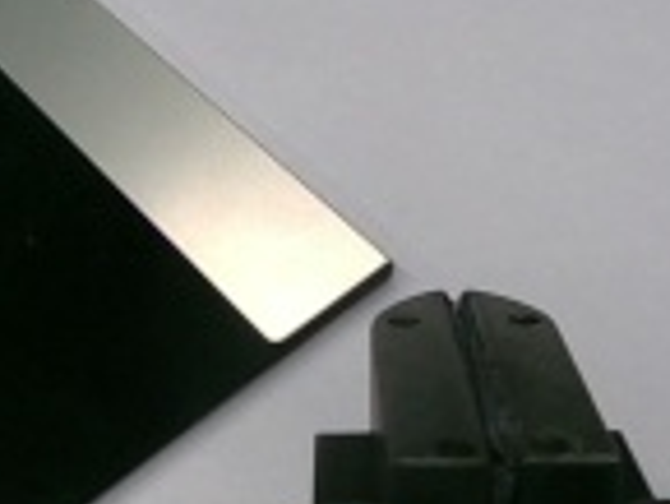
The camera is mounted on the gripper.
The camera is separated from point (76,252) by 204 mm.
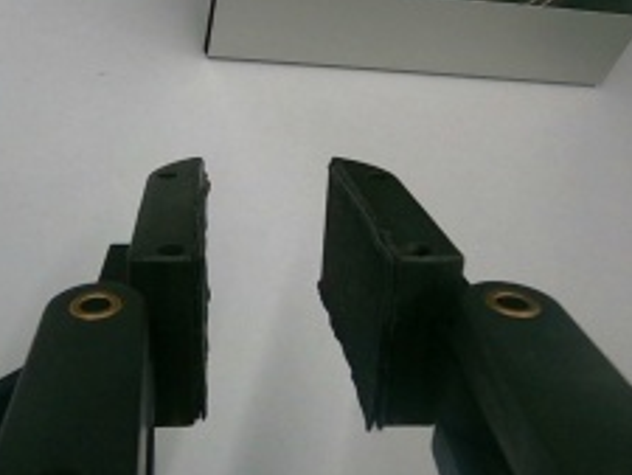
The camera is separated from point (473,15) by 219 mm.
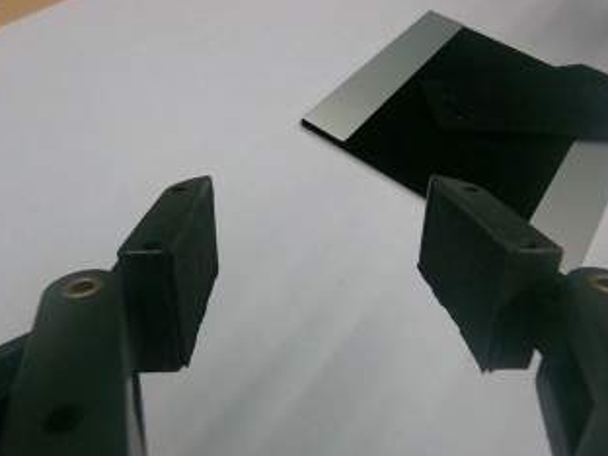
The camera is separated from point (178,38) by 280 mm.
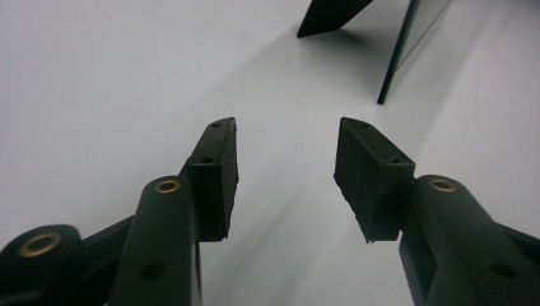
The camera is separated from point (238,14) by 242 mm.
